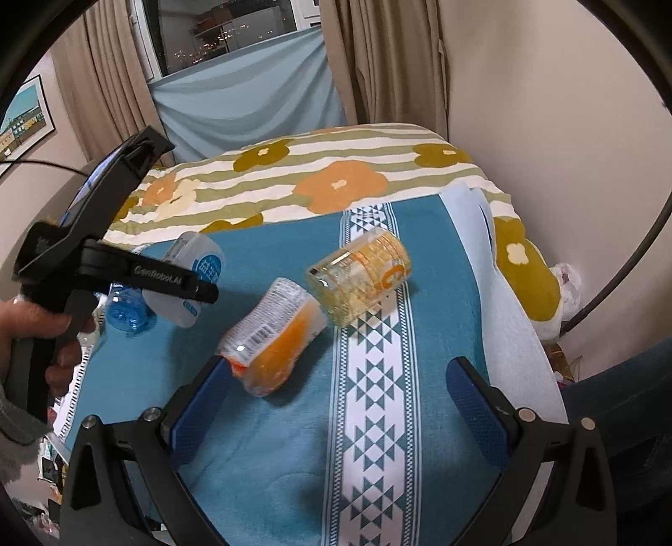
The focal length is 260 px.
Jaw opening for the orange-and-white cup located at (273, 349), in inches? 2.0 in.
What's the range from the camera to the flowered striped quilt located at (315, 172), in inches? 31.9 in.
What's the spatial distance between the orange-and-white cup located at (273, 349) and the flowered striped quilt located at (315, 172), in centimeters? 76.3 cm.
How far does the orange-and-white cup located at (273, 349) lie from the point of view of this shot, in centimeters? 17.8 cm.
